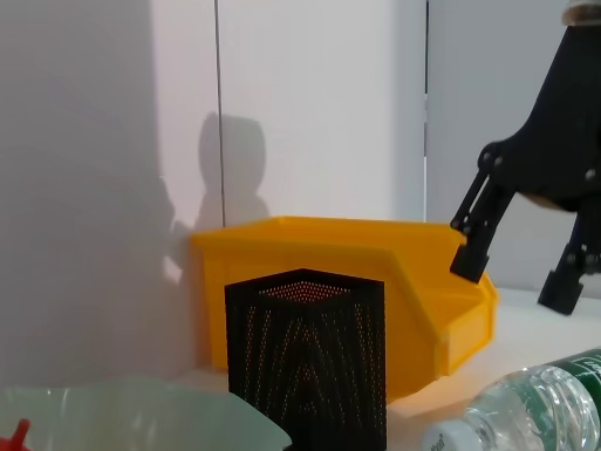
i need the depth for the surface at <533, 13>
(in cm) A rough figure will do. 89 cm, roughly.
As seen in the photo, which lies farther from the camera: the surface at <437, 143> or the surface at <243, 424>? The surface at <437, 143>.
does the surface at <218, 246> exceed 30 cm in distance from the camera Yes.
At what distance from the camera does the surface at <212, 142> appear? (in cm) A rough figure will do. It's 63 cm away.
